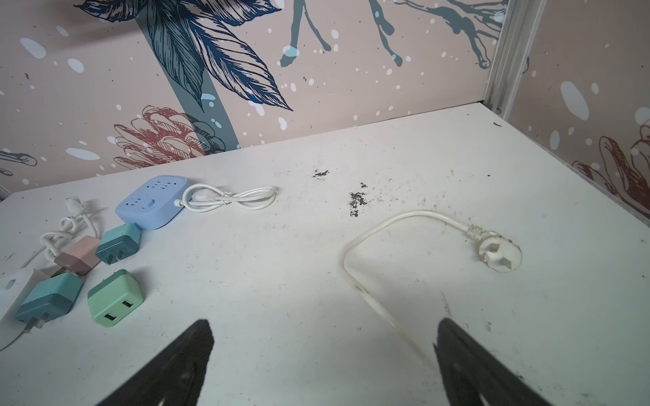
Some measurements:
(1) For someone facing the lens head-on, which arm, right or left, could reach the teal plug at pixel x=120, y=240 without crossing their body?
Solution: right
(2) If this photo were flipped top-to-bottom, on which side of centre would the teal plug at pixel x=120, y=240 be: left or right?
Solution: left
